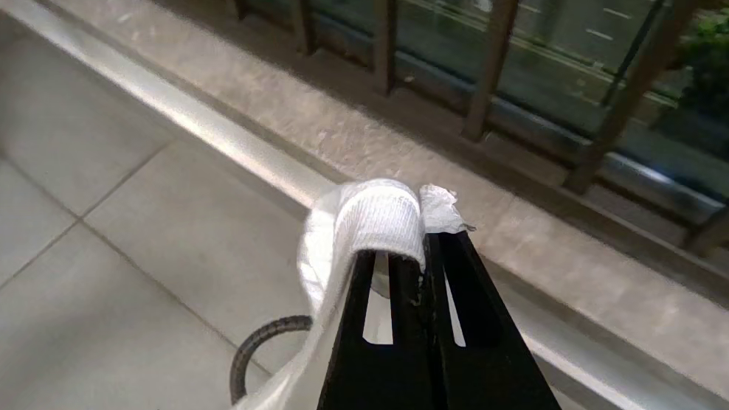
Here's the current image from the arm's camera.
### I want to know how far point (604, 119) is from the camera. A rough figure will do.
Depth: 0.44 meters.

### How far away does point (123, 209) sit from the point where this was shot? A rough figure will do.
It's about 0.93 meters away.

### Estimate how far point (123, 209) lies from point (581, 176) in the physical scene. A rough figure will do.
About 0.81 meters, straight-line.

### If I'm looking through this camera, how far away is point (49, 63)? A rough figure will do.
Close to 1.14 meters.

